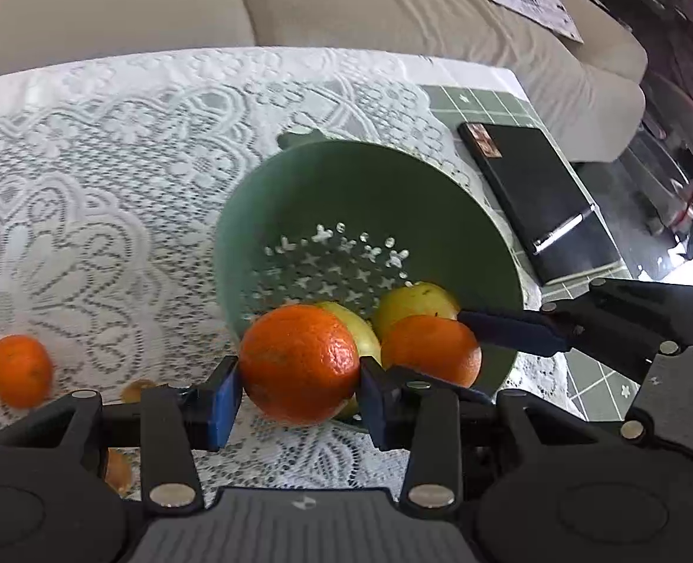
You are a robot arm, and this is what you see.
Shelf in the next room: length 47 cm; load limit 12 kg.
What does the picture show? A gripper holds a round fruit over a bowl with holes in its base and more fruit inside, on a table with a lace cloth.
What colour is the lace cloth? White.
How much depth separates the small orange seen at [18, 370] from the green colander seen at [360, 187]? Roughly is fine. roughly 12 cm
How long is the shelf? The shelf is 47 cm long.
